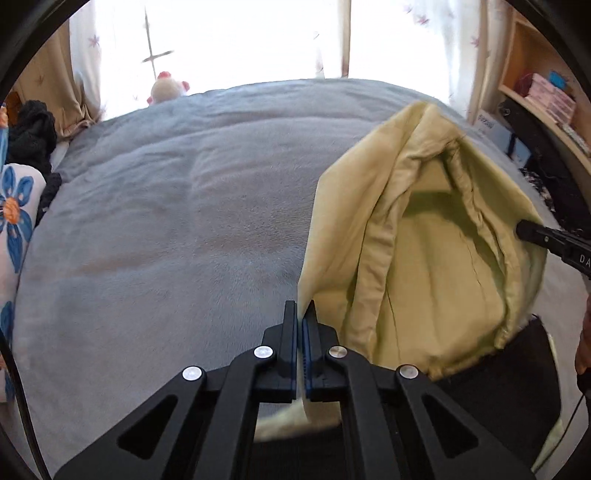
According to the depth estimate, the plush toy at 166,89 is 60 centimetres from the camera.
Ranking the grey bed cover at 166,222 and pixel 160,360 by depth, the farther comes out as the grey bed cover at 166,222.
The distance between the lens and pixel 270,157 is 34 centimetres.
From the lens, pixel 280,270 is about 24 centimetres away.
